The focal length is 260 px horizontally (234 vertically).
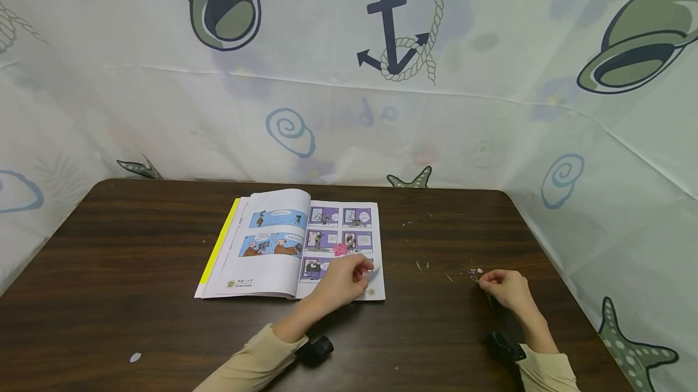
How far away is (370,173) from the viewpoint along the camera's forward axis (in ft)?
2.163

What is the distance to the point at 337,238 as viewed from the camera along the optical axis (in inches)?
21.31

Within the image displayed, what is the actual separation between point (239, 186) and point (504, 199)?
0.701m

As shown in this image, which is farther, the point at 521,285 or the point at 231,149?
the point at 231,149

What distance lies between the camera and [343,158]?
2.045 ft

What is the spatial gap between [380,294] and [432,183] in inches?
14.72

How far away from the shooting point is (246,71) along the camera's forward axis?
465 millimetres

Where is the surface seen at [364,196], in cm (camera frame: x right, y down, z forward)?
(1.8, 0.1, 66.8)

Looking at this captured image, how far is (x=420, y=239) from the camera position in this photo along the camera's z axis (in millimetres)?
589

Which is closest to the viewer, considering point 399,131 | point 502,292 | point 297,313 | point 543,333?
point 297,313

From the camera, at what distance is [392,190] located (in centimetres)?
70.7

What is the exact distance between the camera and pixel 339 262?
40.2 centimetres

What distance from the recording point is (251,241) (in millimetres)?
498

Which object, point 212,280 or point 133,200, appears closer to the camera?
point 212,280

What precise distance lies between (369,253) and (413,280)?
0.102 meters

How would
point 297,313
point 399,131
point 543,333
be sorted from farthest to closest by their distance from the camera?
point 399,131 > point 543,333 > point 297,313

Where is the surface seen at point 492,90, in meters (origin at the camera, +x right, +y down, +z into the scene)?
(0.264, -0.229, 0.511)

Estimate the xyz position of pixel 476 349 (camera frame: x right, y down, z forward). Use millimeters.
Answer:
(200, 284, 440)

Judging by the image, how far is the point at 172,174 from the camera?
24.84 inches

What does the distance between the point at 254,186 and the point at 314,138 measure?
0.216 m

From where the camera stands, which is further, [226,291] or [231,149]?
[231,149]

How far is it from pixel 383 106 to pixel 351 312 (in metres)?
0.437

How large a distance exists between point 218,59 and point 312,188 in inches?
14.17
